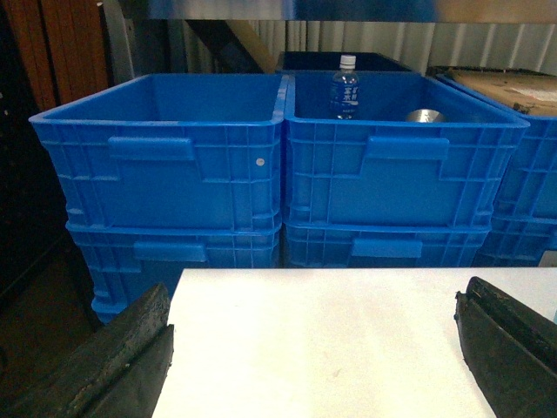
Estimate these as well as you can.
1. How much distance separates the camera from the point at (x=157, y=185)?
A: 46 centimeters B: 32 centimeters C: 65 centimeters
A: 46 centimeters
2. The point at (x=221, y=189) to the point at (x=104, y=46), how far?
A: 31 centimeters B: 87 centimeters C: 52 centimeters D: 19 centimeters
C: 52 centimeters
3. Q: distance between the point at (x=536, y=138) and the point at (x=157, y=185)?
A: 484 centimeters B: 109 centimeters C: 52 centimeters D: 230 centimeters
C: 52 centimeters
